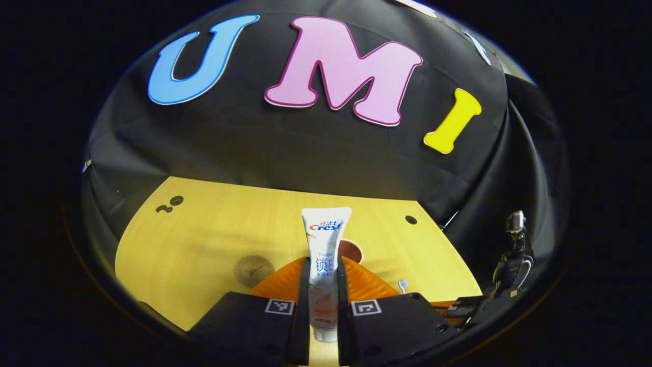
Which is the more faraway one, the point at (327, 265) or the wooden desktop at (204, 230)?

The wooden desktop at (204, 230), it's more distant.

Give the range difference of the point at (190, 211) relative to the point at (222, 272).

Just about 10.7 cm.

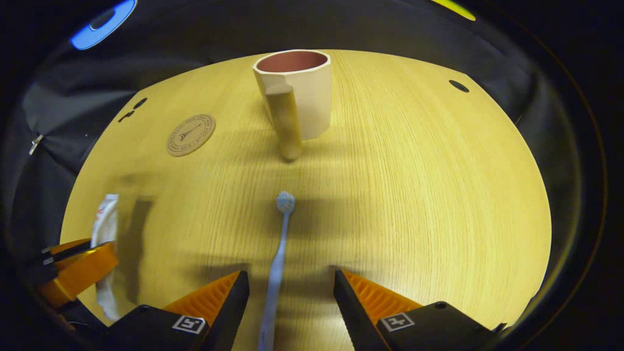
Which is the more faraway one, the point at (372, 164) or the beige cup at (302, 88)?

The point at (372, 164), it's more distant.

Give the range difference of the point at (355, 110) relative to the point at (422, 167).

Just about 5.8 cm.

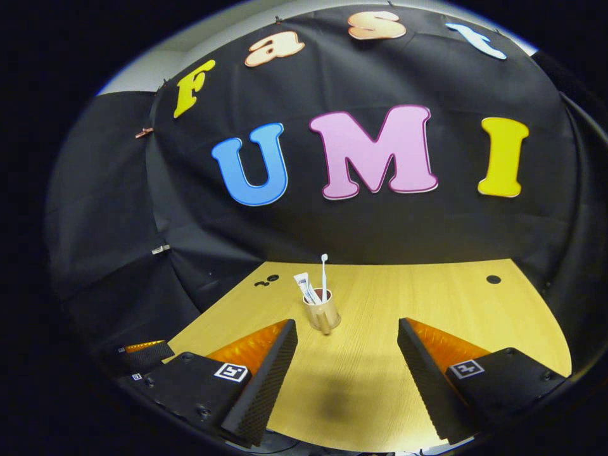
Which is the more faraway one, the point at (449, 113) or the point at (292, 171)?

The point at (292, 171), it's more distant.

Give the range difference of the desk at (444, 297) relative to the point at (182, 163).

Just about -32.2 cm.

